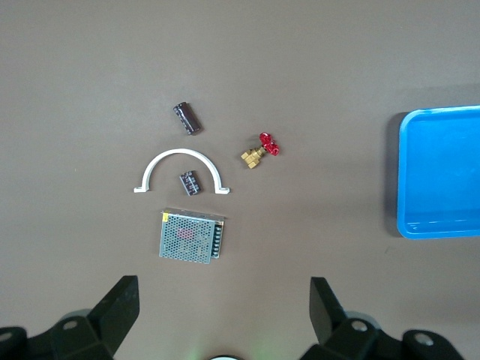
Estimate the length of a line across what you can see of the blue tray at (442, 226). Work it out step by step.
Real size ~ 26.3 cm
Edges: (438, 108), (438, 238)
Size in pixels = 238 - 108 = 130 px
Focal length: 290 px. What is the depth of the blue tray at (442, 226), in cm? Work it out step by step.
Depth = focal length * real size / size in pixels = 290 * 26.3 / 130 = 58.7 cm
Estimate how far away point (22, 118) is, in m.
0.613
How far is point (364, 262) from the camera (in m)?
0.646
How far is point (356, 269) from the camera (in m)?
0.649
